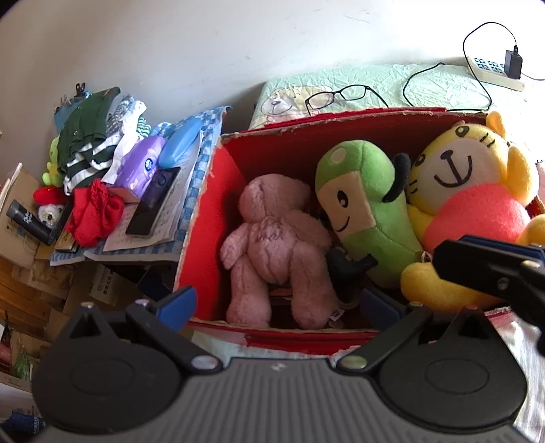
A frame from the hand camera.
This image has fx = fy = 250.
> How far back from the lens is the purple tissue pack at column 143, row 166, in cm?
46.1 centimeters
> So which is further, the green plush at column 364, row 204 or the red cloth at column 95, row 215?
the red cloth
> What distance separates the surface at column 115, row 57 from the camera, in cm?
49.0 centimeters
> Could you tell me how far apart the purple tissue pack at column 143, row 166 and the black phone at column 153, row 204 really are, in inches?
3.7 inches
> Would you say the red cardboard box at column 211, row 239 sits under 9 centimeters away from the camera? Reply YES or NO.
NO
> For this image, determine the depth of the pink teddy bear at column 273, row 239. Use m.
0.216 meters
